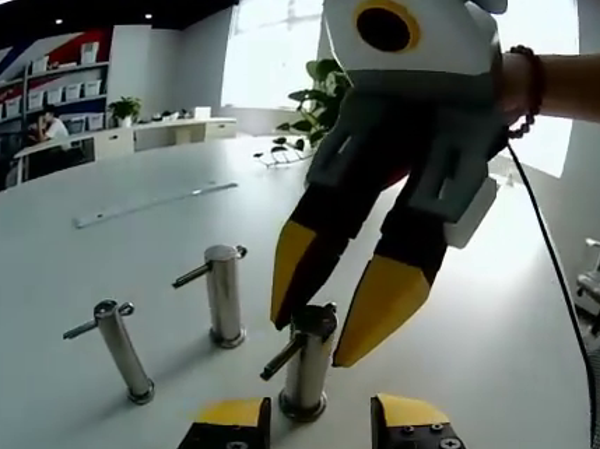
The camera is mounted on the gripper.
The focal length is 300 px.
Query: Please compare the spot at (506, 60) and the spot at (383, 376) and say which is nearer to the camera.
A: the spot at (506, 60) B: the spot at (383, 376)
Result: A
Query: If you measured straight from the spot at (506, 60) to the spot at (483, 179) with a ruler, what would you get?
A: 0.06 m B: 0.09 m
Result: B
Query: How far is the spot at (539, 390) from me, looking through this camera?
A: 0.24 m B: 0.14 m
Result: B
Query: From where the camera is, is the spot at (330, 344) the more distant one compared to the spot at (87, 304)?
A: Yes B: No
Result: B
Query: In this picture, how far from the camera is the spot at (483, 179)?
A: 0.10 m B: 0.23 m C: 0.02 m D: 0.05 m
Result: A
